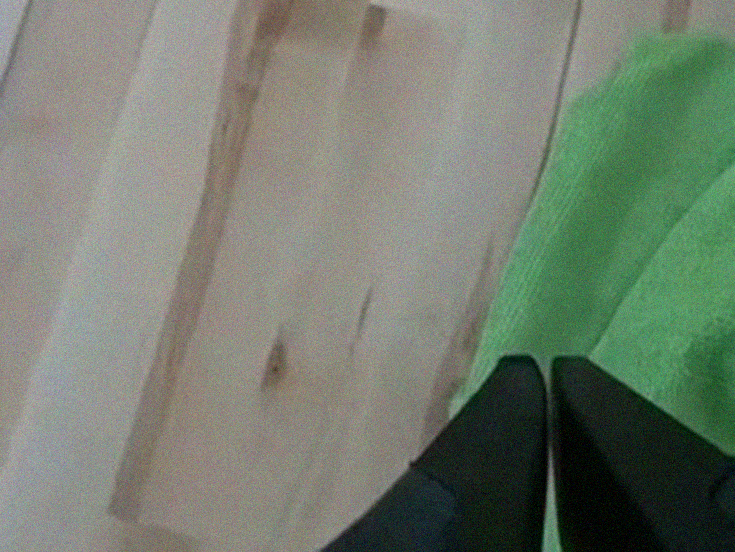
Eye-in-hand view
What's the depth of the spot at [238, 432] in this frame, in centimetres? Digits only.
34.1
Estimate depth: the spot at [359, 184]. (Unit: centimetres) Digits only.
35.1
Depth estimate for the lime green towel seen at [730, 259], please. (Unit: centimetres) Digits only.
28.1
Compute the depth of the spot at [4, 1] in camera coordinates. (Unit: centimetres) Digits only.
38.8
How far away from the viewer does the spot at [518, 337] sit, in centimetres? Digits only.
29.6
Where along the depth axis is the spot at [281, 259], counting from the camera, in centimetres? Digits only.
35.0
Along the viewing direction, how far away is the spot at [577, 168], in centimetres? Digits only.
30.9
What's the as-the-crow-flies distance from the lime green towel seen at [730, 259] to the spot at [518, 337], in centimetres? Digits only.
7.6
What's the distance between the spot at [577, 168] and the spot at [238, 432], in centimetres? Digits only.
16.1
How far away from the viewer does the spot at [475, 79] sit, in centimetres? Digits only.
35.2
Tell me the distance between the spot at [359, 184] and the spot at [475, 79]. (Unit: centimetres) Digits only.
6.4
